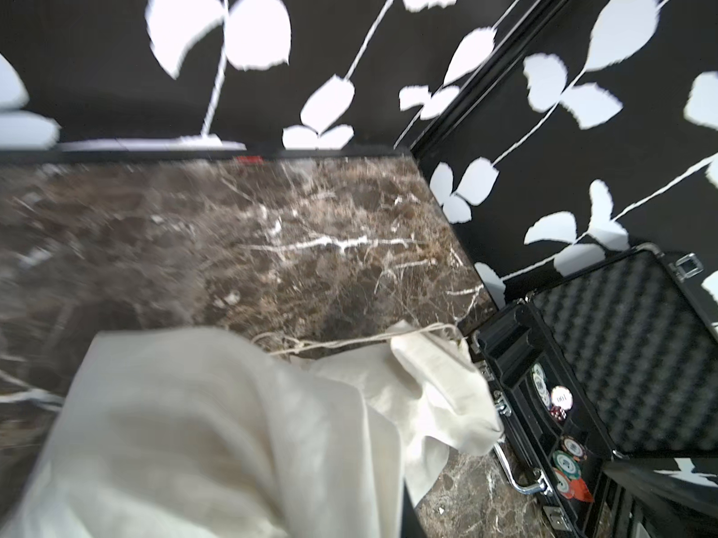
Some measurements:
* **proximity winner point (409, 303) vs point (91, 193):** point (91, 193)
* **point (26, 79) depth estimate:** 25.9 centimeters
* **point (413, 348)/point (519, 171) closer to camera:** point (413, 348)
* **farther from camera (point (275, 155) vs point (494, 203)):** point (494, 203)
